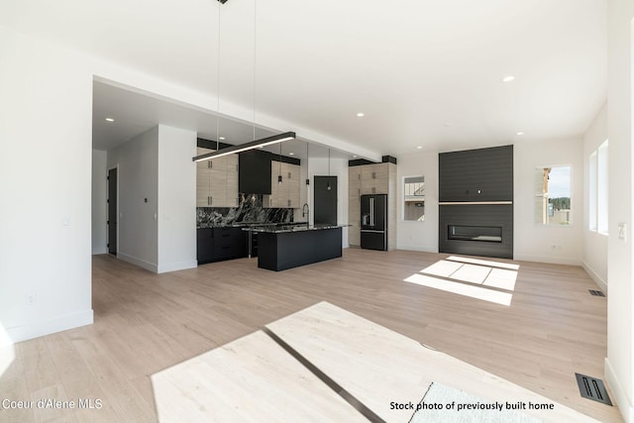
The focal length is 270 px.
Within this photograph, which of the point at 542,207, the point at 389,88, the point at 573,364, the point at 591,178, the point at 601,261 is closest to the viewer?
the point at 573,364

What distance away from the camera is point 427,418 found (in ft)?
5.43

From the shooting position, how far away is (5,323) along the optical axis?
2.56 meters

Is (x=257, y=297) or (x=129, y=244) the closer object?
(x=257, y=297)

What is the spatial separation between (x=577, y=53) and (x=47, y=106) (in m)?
5.68

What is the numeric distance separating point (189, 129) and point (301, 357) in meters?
5.14

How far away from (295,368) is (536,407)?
1.64 m

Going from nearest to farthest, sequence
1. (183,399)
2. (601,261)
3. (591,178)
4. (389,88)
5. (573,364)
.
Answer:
(183,399)
(573,364)
(389,88)
(601,261)
(591,178)

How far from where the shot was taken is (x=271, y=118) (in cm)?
509

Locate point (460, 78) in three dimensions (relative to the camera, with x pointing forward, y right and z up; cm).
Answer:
(359, 187, 173)

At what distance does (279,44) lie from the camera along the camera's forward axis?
2859mm

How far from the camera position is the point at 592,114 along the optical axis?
4.89 metres

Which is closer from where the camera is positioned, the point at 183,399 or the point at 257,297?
the point at 183,399

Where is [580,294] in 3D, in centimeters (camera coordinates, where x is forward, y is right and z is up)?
(417, 399, -126)

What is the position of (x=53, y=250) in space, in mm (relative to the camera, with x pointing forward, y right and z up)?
(2875, -2753, -404)

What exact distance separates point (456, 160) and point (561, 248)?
3233 mm

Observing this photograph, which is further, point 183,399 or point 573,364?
point 573,364

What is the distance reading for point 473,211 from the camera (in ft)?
25.0

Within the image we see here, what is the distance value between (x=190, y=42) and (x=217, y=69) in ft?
1.85

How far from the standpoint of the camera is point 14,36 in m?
2.66

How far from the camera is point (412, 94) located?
4.10 m

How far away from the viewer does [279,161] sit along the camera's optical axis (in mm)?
8281

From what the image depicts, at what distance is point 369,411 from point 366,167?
7818 millimetres
